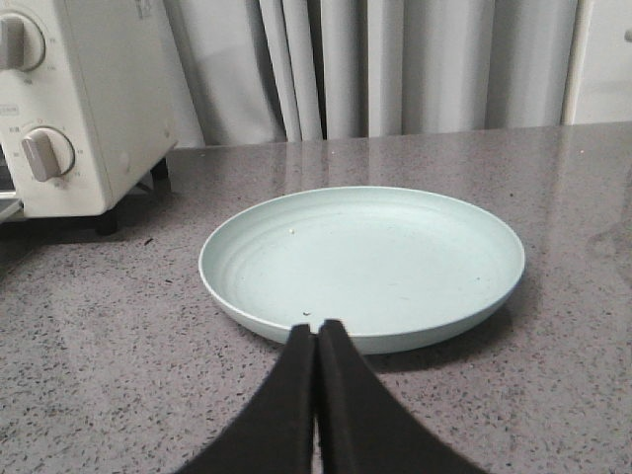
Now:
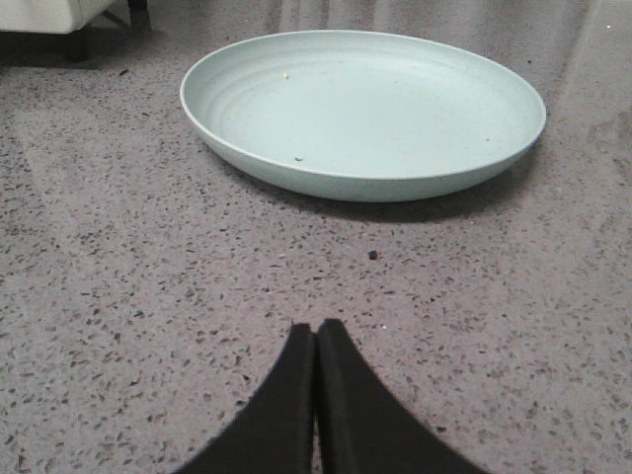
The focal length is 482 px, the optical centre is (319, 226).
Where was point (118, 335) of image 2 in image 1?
out of view
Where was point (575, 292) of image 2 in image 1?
[574, 433]
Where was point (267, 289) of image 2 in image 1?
hidden
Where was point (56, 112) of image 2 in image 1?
[89, 286]
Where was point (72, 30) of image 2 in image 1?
[104, 211]
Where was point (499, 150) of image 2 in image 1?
[489, 289]
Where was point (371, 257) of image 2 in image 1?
hidden
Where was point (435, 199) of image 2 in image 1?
[435, 344]
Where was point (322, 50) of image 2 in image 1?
[322, 206]
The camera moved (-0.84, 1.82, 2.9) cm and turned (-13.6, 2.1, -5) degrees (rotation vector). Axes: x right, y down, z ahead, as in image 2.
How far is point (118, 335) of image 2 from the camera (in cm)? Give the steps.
Match in image 1: out of view, so can't triangulate
Estimated depth ≈ 16.7 cm
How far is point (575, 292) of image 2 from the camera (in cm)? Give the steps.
Match in image 1: (574, 433)
Lens distortion: small
Without the rotation = (574, 433) rotated by (13.6, -2.1, 5) degrees = (522, 324)
Disparity in x = 522 − 575 = -53 px
Pixels from centre = 522 − 319 = 203 px
Depth = (focal length × move right − pixels from centre × move ahead) ÷ disparity = (482 × (-0.84) − 203 × 2.9) ÷ (-53) = (-404.88 − 588.7) ÷ (-53) = -993.58 ÷ (-53) = 18.7 cm
